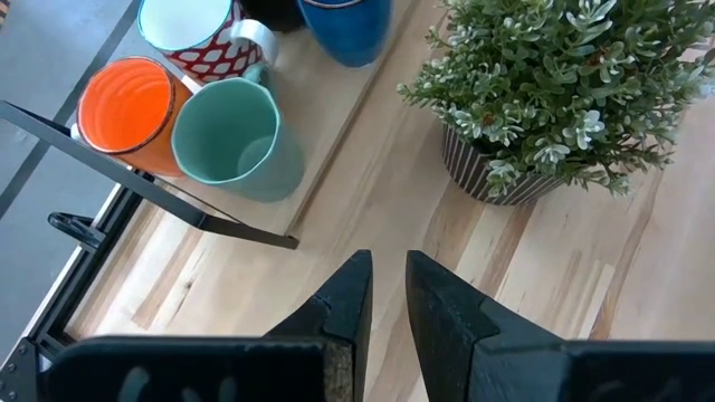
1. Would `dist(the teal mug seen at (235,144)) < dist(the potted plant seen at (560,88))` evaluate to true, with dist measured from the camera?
No
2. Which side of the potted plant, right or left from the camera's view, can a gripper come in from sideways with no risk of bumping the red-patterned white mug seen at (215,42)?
Right
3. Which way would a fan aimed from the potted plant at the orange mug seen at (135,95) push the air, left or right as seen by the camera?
Left
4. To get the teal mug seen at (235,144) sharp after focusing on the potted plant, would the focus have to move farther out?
Yes
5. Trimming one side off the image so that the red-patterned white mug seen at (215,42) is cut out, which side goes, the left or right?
Left
